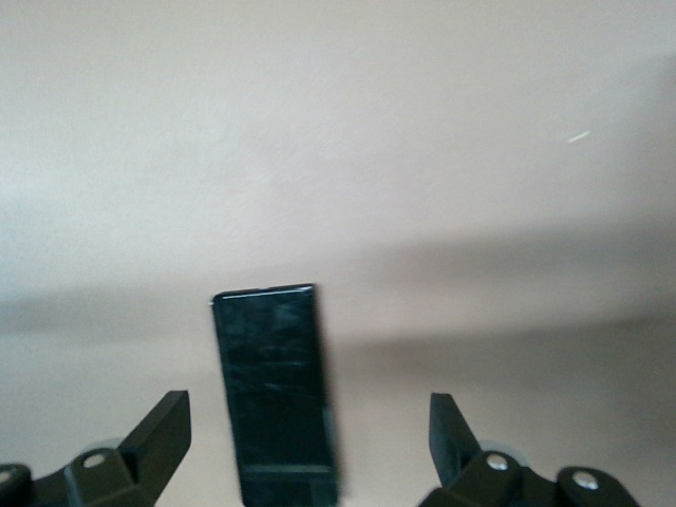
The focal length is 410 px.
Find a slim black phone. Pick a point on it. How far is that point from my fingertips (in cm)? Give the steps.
Where the fingertips would meet: at (313, 404), depth ~ 16.4 cm
Slim black phone: at (266, 326), depth ~ 27.8 cm
Ahead = object depth - fingertip depth = 27.8 - 16.4 = 11.4 cm
Right of the fingertips ~ -4.0 cm
Down from the fingertips ~ -1.1 cm
Straight-line distance = sqrt(ahead**2 + right**2 + down**2) = sqrt(11.4**2 + (-4.0)**2 + (-1.1)**2) = 12.1 cm
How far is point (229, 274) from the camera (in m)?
0.280
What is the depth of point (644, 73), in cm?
23.4
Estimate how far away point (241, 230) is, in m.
0.275
